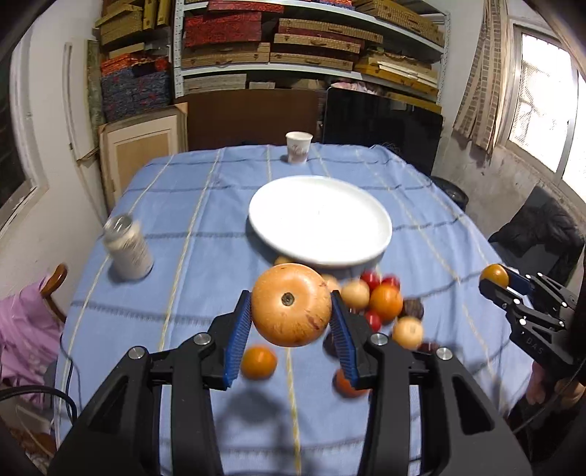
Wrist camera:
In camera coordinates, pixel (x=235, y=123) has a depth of 121 cm.
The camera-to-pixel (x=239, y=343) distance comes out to 8 cm.
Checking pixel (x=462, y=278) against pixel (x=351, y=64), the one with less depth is pixel (x=462, y=278).
